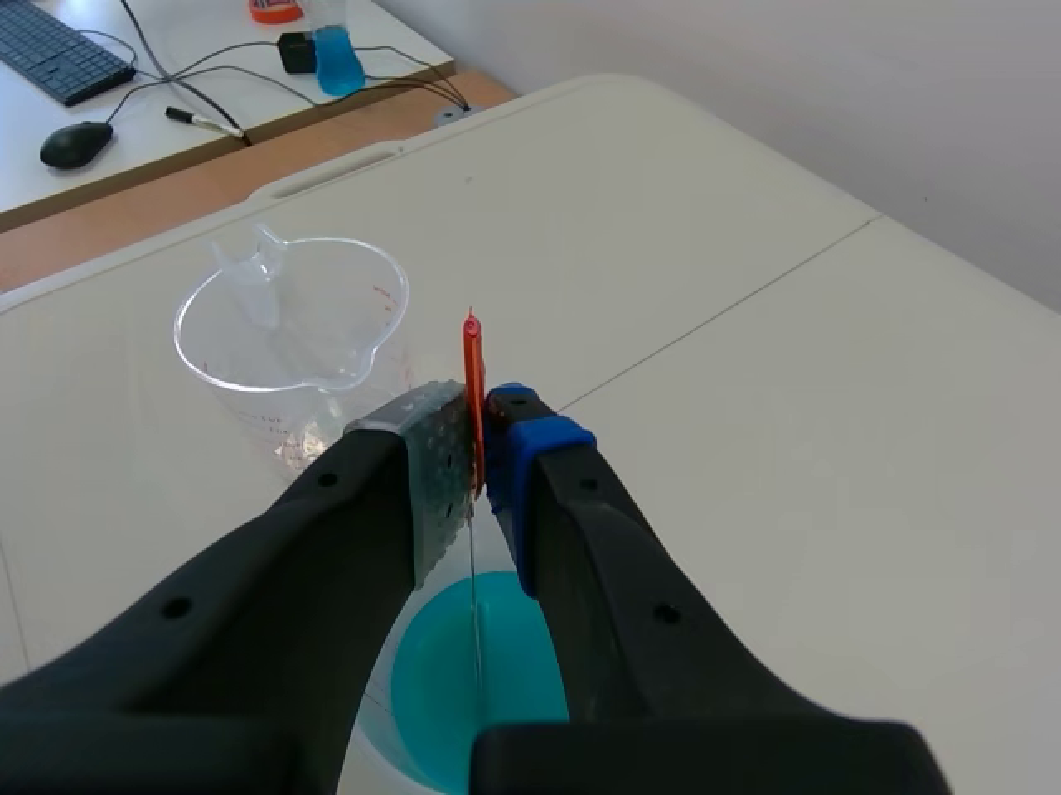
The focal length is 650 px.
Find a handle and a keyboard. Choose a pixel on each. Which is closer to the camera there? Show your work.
Handle: at (377, 153), depth ~ 49.9 cm
Keyboard: at (45, 50), depth ~ 101.0 cm
Depths: 49.9 < 101.0
Answer: handle
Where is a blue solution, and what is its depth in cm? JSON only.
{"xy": [433, 678], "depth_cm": 23.4}
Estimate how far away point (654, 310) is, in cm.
39.3
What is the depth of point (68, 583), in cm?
28.7
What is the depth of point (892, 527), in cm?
30.6
